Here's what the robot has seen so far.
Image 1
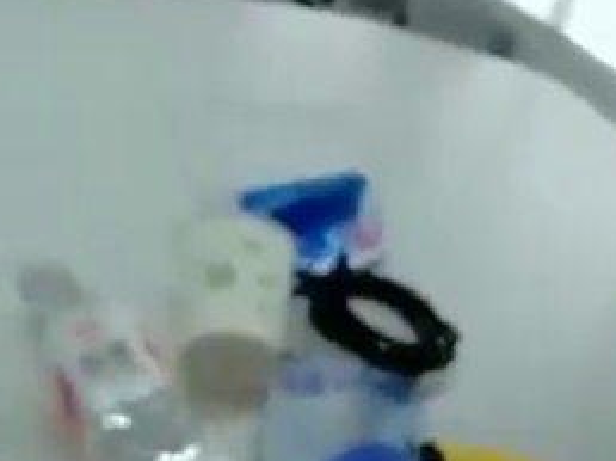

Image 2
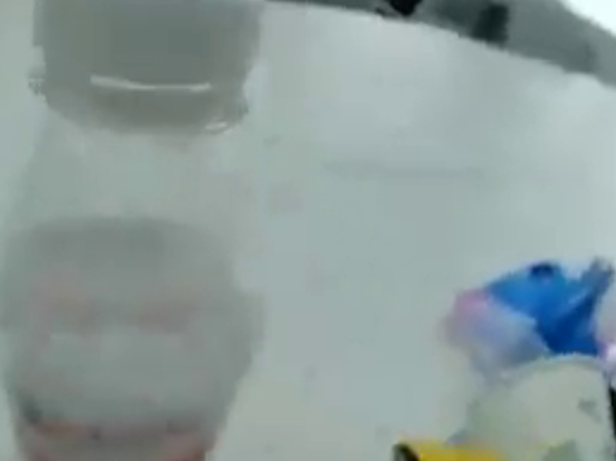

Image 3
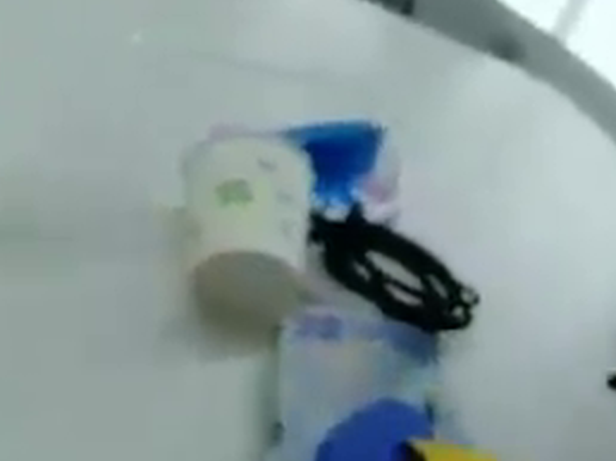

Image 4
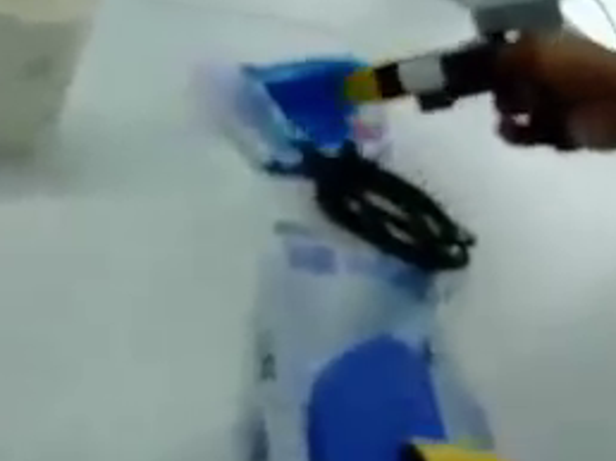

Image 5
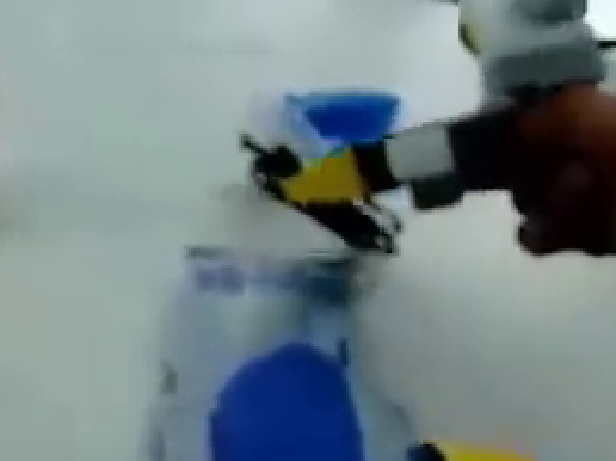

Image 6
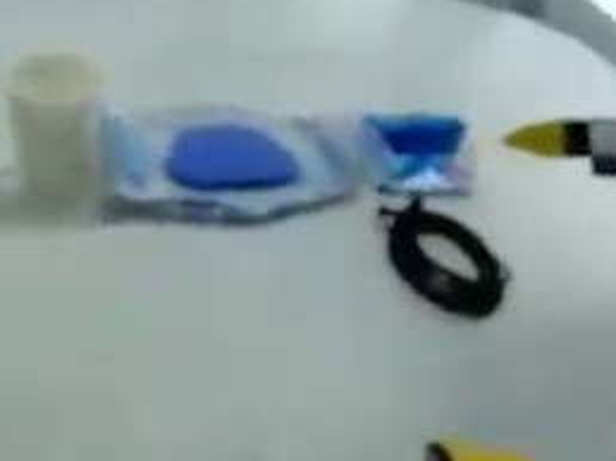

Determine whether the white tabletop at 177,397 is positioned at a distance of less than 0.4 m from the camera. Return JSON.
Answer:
{"answer": true}
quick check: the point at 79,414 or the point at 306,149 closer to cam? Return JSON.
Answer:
{"answer": "point at 79,414"}
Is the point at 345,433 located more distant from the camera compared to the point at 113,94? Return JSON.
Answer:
{"answer": false}
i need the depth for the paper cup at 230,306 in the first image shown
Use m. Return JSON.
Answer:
{"answer_m": 0.257}
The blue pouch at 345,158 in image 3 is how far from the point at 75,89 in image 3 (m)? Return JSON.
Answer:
{"answer_m": 0.213}
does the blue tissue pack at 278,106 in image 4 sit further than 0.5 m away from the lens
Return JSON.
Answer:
{"answer": false}
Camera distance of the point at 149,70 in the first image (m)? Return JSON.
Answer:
{"answer_m": 0.592}
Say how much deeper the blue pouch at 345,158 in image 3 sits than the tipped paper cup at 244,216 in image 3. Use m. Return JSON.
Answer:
{"answer_m": 0.147}
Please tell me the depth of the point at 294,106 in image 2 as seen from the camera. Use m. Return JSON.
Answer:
{"answer_m": 0.508}
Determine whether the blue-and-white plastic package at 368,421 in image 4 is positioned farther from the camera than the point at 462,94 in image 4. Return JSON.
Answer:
{"answer": false}
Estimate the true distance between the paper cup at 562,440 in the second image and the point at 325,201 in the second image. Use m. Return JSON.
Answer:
{"answer_m": 0.240}
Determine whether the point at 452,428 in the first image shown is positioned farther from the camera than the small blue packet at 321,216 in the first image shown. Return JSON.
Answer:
{"answer": false}
